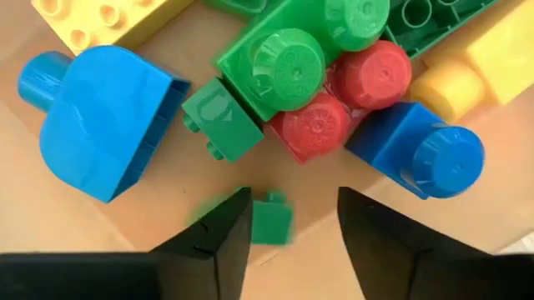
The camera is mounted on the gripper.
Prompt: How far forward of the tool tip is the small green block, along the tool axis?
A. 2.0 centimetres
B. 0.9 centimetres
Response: A.

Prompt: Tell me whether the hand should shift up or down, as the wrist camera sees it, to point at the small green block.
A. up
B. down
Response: B.

